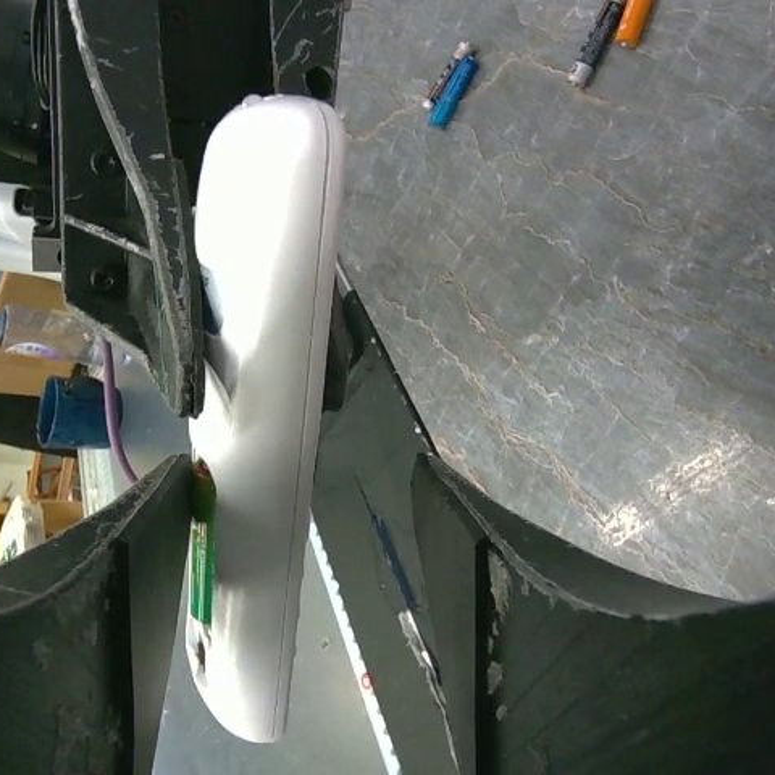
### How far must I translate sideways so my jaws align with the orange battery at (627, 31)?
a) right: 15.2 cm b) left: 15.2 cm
a)

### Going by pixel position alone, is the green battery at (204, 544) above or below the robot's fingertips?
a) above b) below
b)

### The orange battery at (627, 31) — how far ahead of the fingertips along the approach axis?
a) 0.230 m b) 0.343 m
a)

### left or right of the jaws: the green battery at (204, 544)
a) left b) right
a)

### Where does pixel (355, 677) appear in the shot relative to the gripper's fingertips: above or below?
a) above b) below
b)

